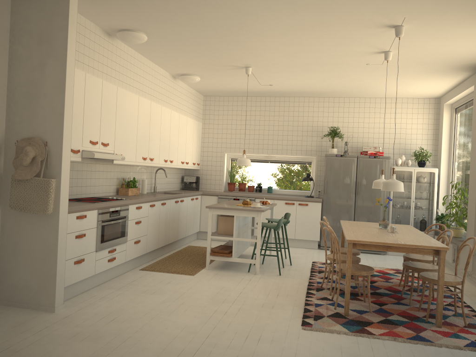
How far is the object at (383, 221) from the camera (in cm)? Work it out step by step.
Edge pixels: (387, 196), (385, 228)
Real span: about 38.2 cm
Span in pixels = sqrt((387 - 385)^2 + (228 - 196)^2) = 32 px
Focal length: about 410 px
Depth = focal length * real span / span in pixels = 410 * 38.2 / 32 = 489.4 cm
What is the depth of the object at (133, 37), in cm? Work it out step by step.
Edge pixels: (117, 32), (146, 41)
Real span: about 35.4 cm
Span in pixels = sqrt((146 - 117)^2 + (41 - 32)^2) = 30 px
Depth = focal length * real span / span in pixels = 410 * 35.4 / 30 = 483.8 cm
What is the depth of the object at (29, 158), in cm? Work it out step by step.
Edge pixels: (34, 137), (23, 179)
Real span: about 39.2 cm
Span in pixels = sqrt((34 - 23)^2 + (179 - 137)^2) = 43 px
Depth = focal length * real span / span in pixels = 410 * 39.2 / 43 = 373.8 cm
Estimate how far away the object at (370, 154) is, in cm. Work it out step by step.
Edge pixels: (360, 153), (383, 154)
Real span: about 42.4 cm
Span in pixels = sqrt((383 - 360)^2 + (154 - 153)^2) = 23 px
Depth = focal length * real span / span in pixels = 410 * 42.4 / 23 = 755.8 cm
